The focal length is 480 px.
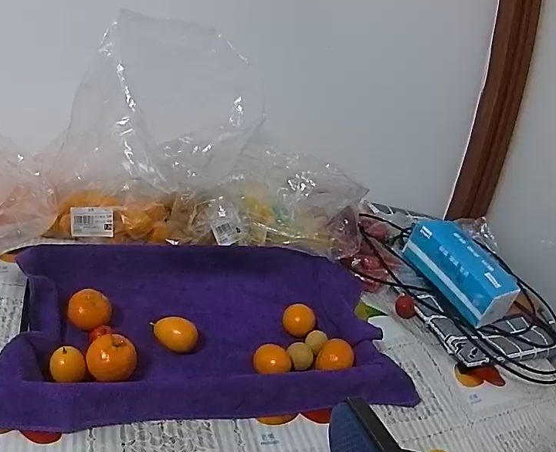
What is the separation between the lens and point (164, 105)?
0.473 m

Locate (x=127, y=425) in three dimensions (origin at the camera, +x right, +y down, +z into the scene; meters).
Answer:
(-0.117, 0.162, 0.347)

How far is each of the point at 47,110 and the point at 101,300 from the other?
312mm

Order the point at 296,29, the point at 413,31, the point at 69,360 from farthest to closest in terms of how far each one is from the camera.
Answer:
the point at 413,31
the point at 296,29
the point at 69,360

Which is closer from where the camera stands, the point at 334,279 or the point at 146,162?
the point at 146,162

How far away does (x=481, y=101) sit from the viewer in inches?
31.40

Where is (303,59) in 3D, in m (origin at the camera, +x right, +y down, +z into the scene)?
(0.045, -0.242, 0.668)

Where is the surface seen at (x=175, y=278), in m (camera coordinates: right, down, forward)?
(-0.115, 0.059, 0.526)

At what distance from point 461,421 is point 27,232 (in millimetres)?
486

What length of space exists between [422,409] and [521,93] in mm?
590

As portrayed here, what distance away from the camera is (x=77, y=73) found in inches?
22.38

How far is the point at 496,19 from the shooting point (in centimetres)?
73.3

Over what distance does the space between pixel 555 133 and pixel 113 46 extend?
0.676 m

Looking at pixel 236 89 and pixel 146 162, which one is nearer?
pixel 146 162

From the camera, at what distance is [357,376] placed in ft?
1.372

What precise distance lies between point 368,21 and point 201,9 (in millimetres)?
252

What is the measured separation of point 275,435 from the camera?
37.9cm

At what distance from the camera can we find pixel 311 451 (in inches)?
14.63

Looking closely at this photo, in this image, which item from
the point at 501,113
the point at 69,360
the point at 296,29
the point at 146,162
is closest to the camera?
the point at 69,360

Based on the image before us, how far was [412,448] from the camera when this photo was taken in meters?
0.398

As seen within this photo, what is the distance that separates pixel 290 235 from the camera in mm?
565

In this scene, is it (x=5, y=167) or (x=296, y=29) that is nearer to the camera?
(x=5, y=167)

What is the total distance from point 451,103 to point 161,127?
0.546 metres
